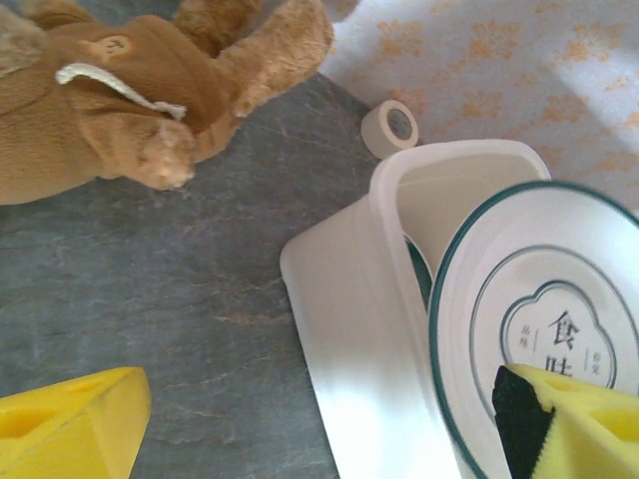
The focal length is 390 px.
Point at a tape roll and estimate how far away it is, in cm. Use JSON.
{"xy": [389, 126], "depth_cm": 48.1}
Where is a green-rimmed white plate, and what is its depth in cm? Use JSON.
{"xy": [539, 289], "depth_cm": 21.0}
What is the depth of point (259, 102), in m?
0.321
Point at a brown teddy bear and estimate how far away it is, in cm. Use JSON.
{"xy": [111, 100], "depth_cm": 24.3}
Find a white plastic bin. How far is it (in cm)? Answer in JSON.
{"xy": [369, 300], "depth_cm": 27.6}
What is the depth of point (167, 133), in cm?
22.5
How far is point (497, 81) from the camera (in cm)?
45.0
